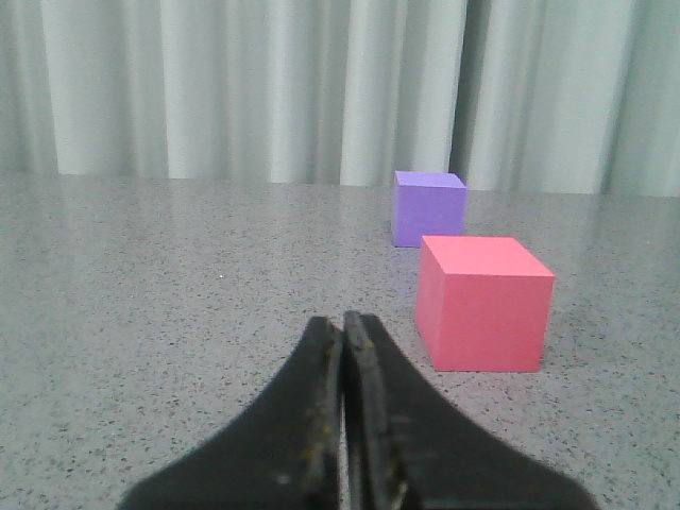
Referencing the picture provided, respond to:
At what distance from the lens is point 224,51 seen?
685 millimetres

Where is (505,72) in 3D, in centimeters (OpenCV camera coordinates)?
(21.2, -20.5, 67.6)

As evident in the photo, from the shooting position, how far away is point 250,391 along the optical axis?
0.272m

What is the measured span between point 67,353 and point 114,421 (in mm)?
74

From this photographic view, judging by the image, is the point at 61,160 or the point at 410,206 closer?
the point at 410,206

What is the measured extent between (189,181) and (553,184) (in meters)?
0.505

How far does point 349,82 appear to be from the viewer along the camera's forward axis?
0.679m

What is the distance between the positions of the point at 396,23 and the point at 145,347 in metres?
0.526

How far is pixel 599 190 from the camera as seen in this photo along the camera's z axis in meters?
0.737

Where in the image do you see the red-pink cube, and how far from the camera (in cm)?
(483, 303), 28.6 cm

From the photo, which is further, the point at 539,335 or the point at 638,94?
the point at 638,94

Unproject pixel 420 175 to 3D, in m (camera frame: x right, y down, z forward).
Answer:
(0.078, -0.055, 0.511)

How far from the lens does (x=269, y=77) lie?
26.63 inches

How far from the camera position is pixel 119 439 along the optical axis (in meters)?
0.237

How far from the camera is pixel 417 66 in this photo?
686 mm

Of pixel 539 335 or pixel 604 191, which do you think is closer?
pixel 539 335

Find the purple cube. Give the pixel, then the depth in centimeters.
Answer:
(427, 208), 47.6 centimeters

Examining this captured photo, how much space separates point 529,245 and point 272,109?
369 millimetres

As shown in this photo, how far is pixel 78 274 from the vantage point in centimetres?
40.1
